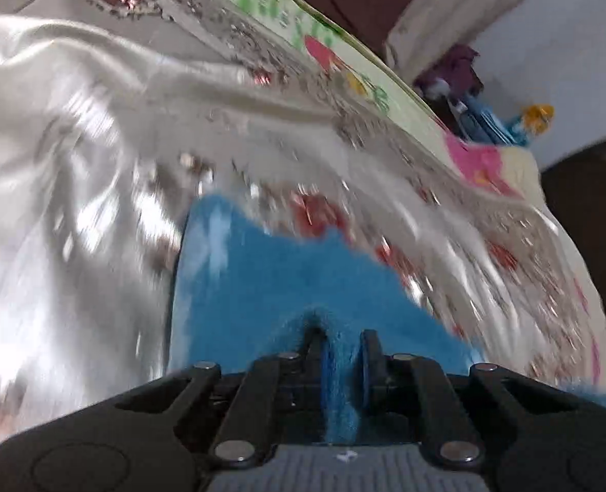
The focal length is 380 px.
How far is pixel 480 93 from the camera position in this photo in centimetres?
172.0

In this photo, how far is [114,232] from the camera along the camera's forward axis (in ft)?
0.822

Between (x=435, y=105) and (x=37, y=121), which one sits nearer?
(x=37, y=121)

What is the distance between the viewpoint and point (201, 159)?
1.159ft

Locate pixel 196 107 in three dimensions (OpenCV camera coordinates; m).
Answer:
(-0.118, -0.149, 0.386)

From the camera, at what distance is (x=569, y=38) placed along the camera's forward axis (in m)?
1.440

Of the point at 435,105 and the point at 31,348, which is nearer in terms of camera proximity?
the point at 31,348

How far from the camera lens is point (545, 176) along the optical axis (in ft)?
4.385

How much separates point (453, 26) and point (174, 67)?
5.593ft

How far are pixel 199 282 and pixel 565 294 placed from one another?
0.873 meters

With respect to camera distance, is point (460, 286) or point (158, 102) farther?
point (460, 286)

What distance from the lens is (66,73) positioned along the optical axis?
0.864 feet

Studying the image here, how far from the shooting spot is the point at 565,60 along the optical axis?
4.810 feet

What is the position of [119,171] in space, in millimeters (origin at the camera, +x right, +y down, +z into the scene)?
(-146, -58, 273)

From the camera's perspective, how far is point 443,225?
0.685 metres

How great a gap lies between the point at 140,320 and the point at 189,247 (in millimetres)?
70

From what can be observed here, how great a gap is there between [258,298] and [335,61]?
696mm

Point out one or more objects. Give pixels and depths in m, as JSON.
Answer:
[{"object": "shiny silver floral bedspread", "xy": [68, 158], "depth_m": 0.242}, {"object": "blue sweater", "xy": [287, 287], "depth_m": 0.329}]
